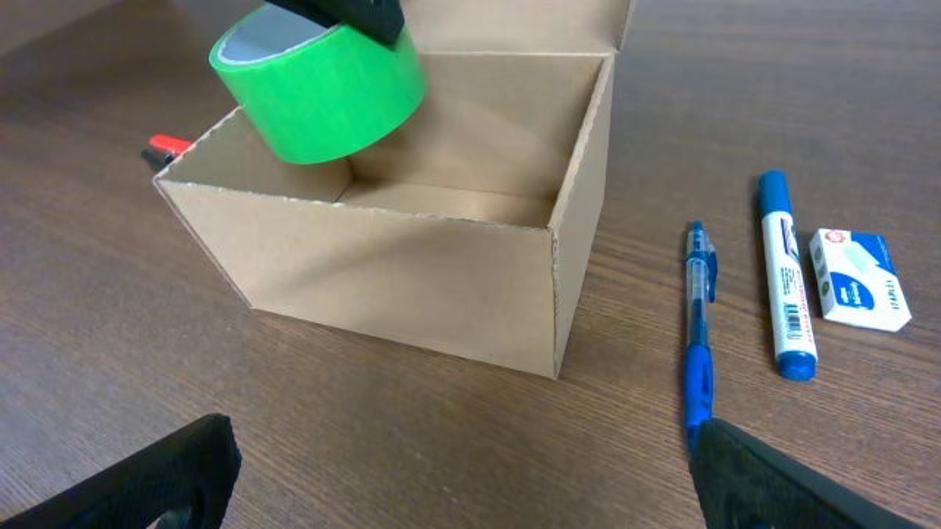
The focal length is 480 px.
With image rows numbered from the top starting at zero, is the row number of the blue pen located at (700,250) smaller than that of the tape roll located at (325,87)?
no
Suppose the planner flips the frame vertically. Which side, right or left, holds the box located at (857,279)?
right
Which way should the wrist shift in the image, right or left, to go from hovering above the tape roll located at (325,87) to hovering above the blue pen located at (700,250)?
right
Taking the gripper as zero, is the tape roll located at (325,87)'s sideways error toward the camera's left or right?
left
